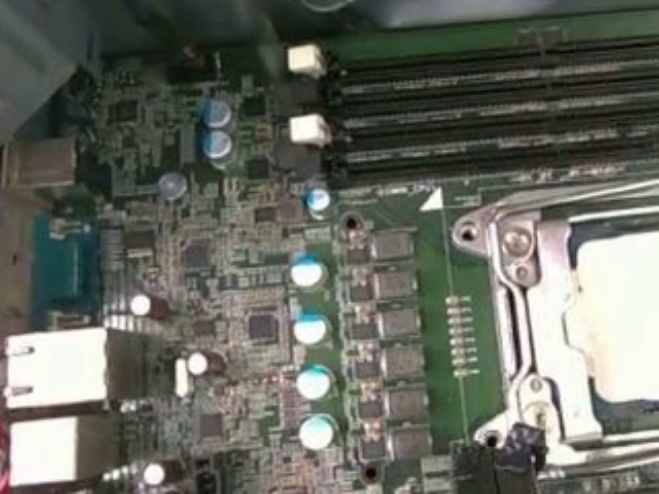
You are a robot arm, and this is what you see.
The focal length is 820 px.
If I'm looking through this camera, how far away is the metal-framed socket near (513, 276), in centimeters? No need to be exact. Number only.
22
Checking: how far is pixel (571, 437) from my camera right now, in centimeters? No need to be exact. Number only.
21
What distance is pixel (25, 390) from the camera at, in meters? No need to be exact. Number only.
0.20
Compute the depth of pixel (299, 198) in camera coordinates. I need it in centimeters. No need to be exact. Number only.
23
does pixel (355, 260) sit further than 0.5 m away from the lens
no
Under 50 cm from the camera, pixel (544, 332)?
yes
